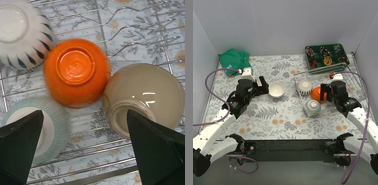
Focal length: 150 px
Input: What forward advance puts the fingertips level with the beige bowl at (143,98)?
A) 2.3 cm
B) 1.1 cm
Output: A)
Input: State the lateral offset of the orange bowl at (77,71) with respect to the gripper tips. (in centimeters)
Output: 1.1 cm to the left.
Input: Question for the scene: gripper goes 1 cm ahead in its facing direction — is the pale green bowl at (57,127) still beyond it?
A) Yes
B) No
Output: A)
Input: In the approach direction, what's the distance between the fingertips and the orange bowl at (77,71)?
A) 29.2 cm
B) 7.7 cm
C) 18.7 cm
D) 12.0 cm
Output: B)
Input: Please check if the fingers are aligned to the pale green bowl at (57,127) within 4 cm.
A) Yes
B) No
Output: B)
